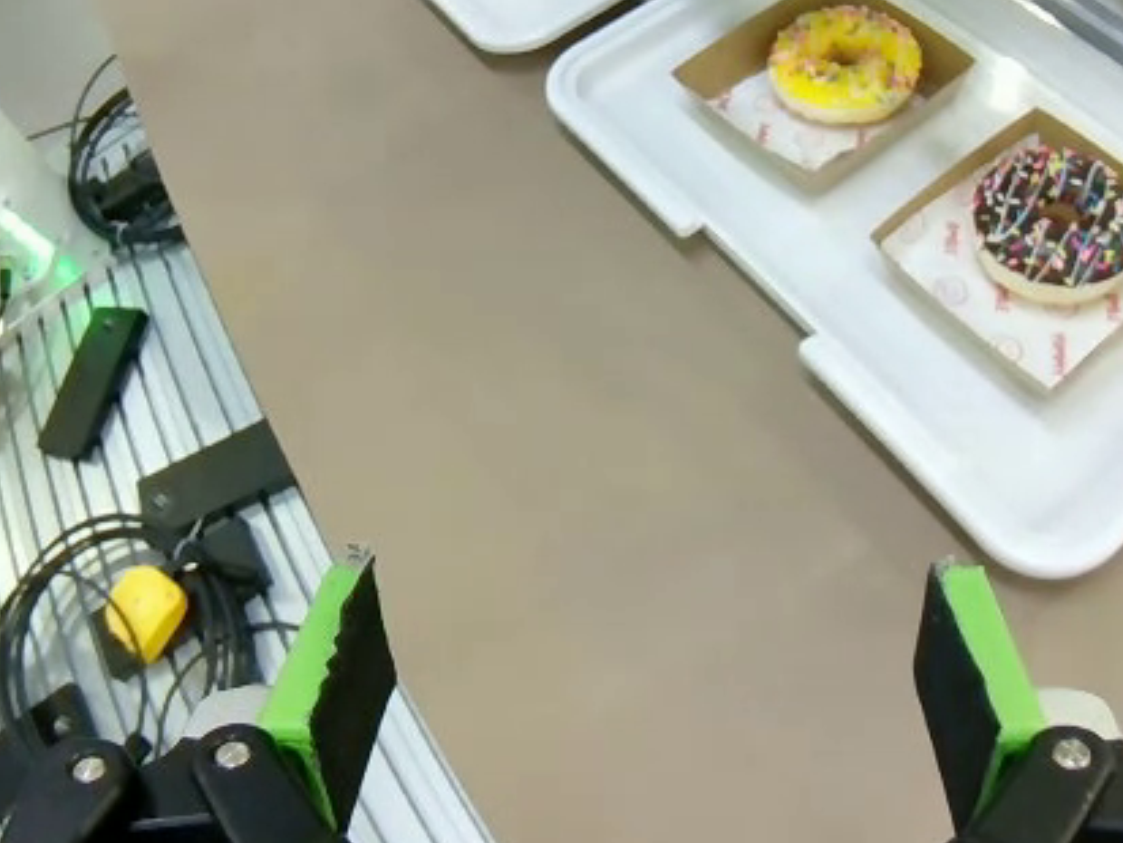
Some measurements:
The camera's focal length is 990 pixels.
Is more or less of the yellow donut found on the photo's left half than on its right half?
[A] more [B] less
B
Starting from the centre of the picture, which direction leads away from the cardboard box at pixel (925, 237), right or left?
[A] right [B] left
B
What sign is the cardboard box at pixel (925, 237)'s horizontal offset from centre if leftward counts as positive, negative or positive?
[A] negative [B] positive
A
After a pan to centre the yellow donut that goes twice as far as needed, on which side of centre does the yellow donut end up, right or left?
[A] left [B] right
A
